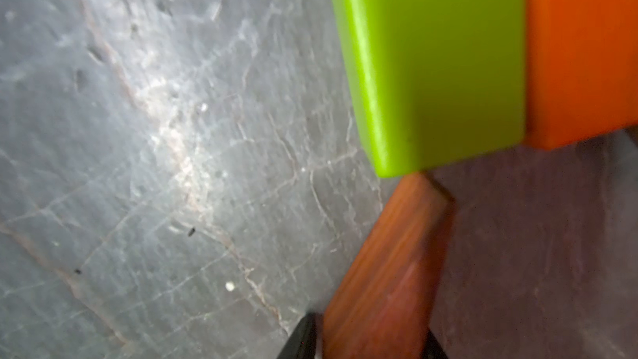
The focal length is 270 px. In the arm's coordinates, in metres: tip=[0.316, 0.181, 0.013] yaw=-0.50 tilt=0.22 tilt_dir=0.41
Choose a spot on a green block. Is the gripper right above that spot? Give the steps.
Green block: at (431, 11)
Spot straight below the gripper: (357, 324)
Gap right in the image ~ 0.007 m
Gap up in the image ~ 0.088 m
Image right, in the arm's axes = (cos(yaw), sin(yaw)) = (cos(-0.50), sin(-0.50)) = (0.878, -0.479)
Image up, in the arm's axes = (-sin(yaw), cos(yaw)) = (0.479, 0.878)
Move = gap right * image right + gap up * image up = 0.007 * (0.878, -0.479) + 0.088 * (0.479, 0.878) = (0.048, 0.074) m
Target = tip + move = (0.316, 0.181) + (0.048, 0.074) = (0.364, 0.255) m
Distance to move = sqrt(0.048**2 + 0.074**2) = 0.088 m
Lined up (within 0.02 m)? 0.088 >= 0.02, so no
